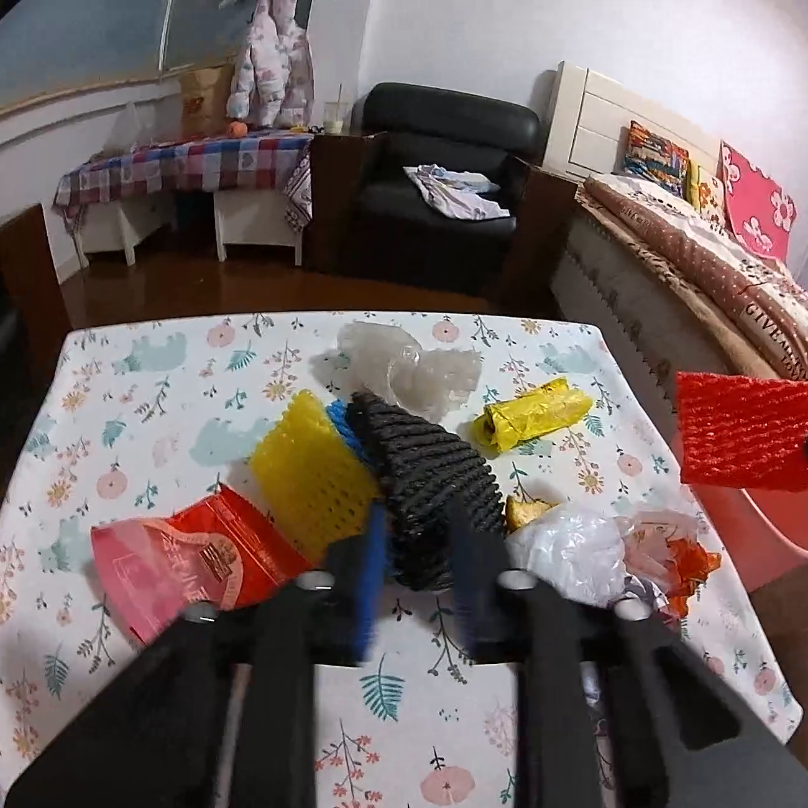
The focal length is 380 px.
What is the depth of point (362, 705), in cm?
12.9
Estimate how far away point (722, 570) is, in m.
0.19
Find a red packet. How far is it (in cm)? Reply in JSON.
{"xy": [215, 550], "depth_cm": 15.3}
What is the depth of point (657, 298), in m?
0.71
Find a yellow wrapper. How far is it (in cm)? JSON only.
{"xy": [546, 408], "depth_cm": 24.7}
